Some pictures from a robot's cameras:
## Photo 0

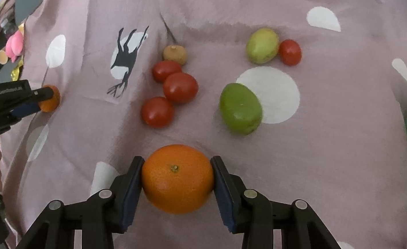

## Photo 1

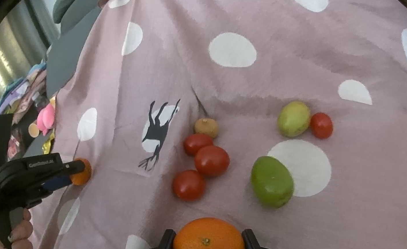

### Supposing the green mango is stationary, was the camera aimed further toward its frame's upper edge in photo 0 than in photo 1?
No

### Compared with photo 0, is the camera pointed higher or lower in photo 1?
Higher

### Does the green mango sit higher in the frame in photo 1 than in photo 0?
No

